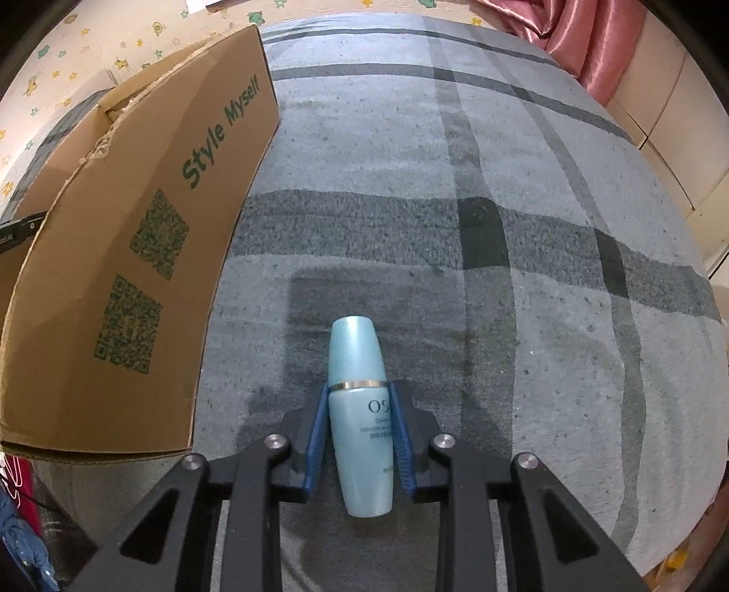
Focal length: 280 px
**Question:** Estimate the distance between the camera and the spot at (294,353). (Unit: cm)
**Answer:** 13.5 centimetres

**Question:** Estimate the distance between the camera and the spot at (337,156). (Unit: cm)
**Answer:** 18.9 centimetres

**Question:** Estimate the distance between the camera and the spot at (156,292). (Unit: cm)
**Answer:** 10.0 centimetres

